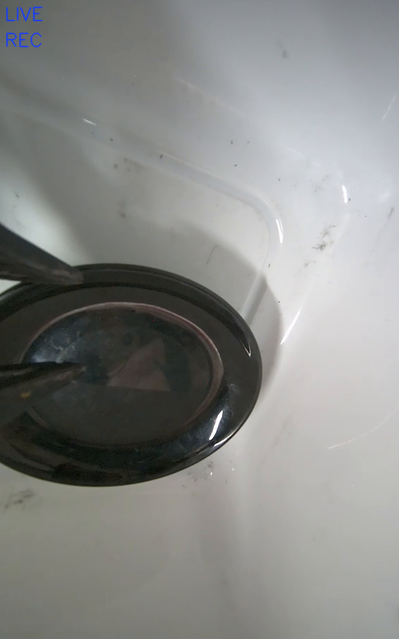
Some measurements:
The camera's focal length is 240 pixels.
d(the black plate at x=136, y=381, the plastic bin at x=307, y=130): 14.8 cm.
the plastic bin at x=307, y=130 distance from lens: 10.6 cm.
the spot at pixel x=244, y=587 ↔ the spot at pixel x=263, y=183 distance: 24.0 cm.
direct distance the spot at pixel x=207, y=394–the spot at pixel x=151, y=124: 14.1 cm.
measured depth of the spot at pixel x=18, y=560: 14.9 cm.
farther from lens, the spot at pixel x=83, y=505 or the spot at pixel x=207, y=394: The spot at pixel x=83, y=505.
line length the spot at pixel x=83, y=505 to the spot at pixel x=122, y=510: 2.7 cm.
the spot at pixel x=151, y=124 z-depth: 10.6 cm.
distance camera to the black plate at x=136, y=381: 14.2 cm.
